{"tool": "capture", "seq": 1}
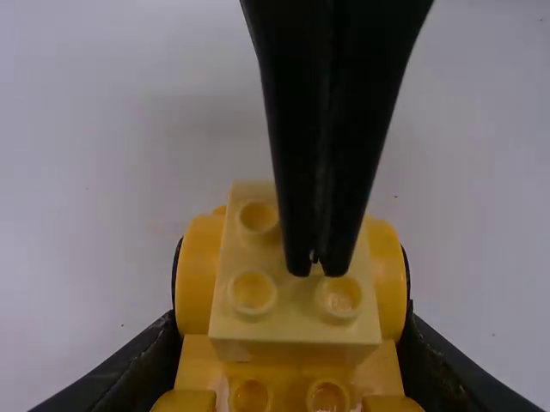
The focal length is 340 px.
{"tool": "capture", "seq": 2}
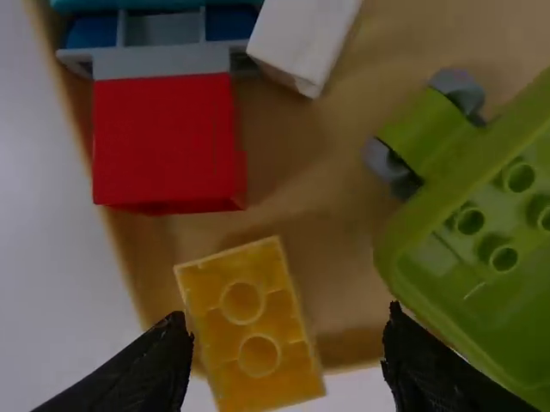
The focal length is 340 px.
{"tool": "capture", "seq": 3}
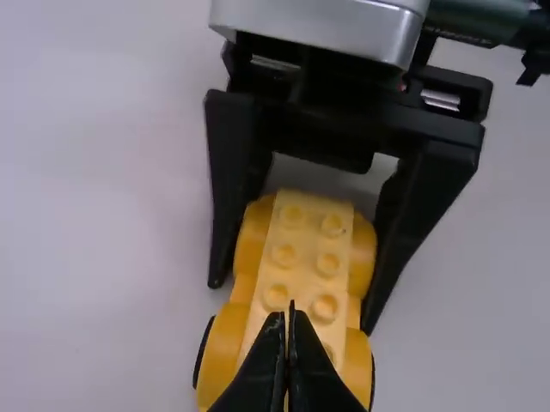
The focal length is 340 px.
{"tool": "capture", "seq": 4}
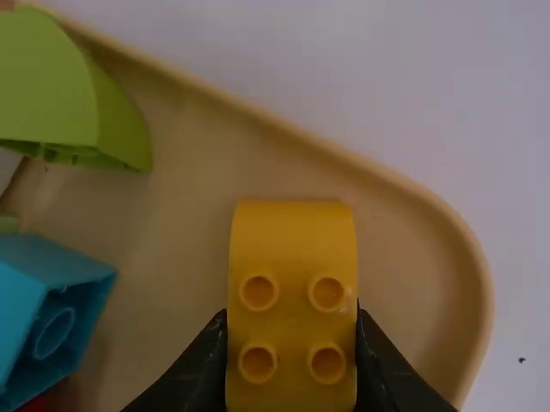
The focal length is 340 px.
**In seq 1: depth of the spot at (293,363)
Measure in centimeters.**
6.9

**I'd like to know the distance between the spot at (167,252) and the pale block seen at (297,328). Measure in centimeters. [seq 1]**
6.8

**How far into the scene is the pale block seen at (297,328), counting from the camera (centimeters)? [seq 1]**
6.3

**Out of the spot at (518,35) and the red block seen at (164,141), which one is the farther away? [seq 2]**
spot at (518,35)

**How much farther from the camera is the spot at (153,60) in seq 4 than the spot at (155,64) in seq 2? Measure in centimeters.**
2.1

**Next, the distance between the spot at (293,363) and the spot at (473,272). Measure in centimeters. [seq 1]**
7.8

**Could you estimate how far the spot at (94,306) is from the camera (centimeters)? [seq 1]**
10.4

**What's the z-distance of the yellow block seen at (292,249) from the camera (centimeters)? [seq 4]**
8.3

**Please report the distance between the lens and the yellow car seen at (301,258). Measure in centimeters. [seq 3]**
12.4

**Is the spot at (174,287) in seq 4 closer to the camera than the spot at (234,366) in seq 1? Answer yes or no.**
No.

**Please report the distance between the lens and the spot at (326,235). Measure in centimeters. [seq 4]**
8.5

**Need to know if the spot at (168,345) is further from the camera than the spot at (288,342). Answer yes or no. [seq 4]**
Yes.

